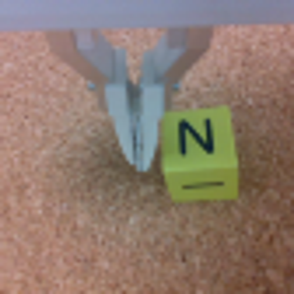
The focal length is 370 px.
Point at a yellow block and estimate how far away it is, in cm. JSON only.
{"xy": [201, 162], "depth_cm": 16.9}
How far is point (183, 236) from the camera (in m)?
0.19
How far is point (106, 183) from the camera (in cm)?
21.1
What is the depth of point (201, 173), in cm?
17.1
